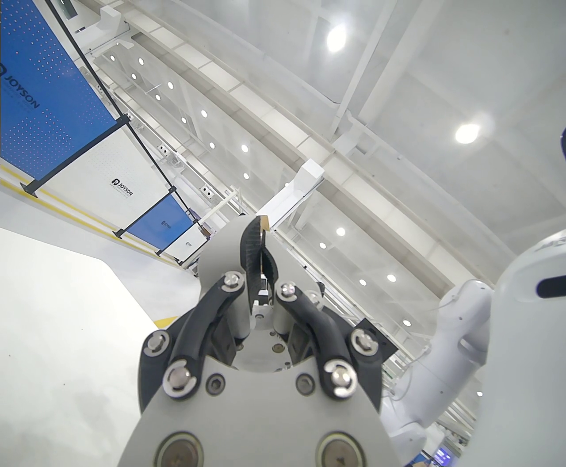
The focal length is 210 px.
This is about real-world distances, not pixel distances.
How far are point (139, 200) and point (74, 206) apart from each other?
810 mm

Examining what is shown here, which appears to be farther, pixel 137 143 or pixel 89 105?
pixel 137 143

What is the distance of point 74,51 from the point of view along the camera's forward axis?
137.1 cm

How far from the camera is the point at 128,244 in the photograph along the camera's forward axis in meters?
3.142

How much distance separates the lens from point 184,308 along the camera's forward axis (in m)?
3.129

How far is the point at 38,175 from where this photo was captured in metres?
1.762

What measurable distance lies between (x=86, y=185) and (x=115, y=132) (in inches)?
26.90

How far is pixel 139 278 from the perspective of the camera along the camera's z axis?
2.584 metres

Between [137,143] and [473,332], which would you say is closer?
[473,332]

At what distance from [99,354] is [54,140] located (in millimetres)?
2299

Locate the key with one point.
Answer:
[265,223]

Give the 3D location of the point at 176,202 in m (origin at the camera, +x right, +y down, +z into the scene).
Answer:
(-1.597, -0.591, 3.650)

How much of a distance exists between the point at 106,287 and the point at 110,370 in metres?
0.262

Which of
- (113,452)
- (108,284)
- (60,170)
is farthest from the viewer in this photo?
(60,170)

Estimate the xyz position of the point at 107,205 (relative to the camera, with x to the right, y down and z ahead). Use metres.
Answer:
(-2.071, -0.397, 2.639)

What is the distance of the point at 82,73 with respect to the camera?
1.531 meters

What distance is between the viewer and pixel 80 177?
83.01 inches

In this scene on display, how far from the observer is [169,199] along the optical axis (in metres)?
3.468
